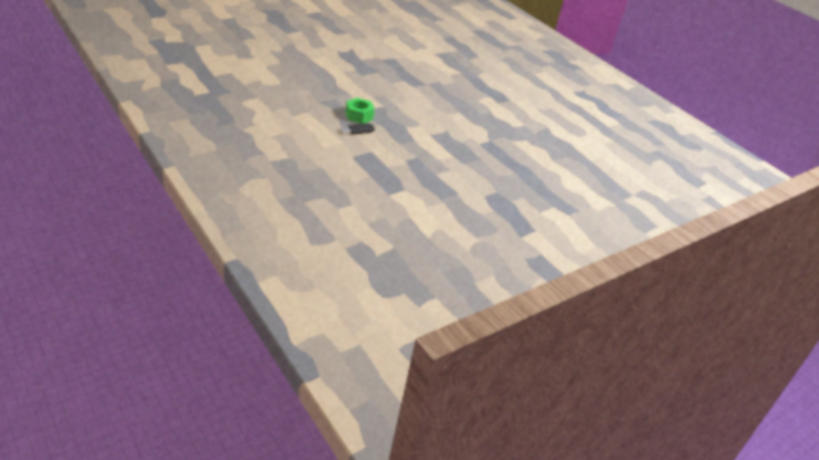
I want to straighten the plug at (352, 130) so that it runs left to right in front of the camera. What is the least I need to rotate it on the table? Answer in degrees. 23°.
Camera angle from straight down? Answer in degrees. 51°.
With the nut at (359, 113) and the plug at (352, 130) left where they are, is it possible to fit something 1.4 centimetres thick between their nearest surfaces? No.
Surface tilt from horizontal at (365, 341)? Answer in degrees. 0°.
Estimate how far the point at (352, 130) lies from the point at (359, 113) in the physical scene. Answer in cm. 3.7 centimetres.
